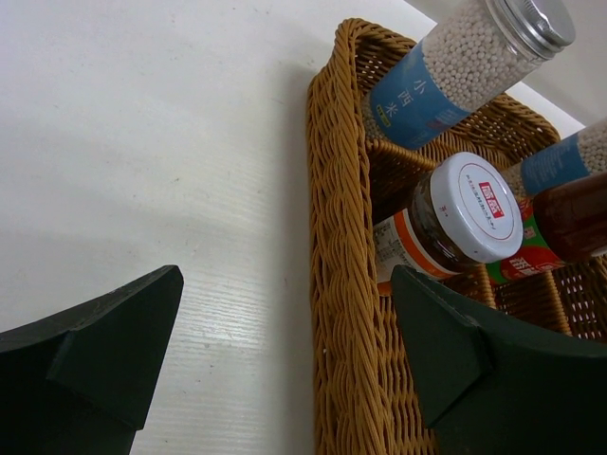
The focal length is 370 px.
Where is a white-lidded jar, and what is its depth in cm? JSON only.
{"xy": [458, 223], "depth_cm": 18.1}
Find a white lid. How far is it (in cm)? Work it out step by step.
Pixel: (475, 204)
Endpoints: (447, 159), (505, 258)
Apparent size = sqrt((505 - 447)**2 + (258 - 159)**2) = 115 px
Real size ~ 5.8 cm
Depth = focal length * real size / apparent size = 370 * 5.8 / 115 = 18.7 cm
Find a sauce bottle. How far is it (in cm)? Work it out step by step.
Pixel: (565, 217)
Endpoints: (538, 194), (560, 266)
Apparent size = sqrt((560 - 538)**2 + (266 - 194)**2) = 75 px
Real size ~ 4.9 cm
Depth = focal length * real size / apparent size = 370 * 4.9 / 75 = 24.2 cm
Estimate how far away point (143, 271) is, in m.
0.20
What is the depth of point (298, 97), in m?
0.31
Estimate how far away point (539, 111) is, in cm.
56.7
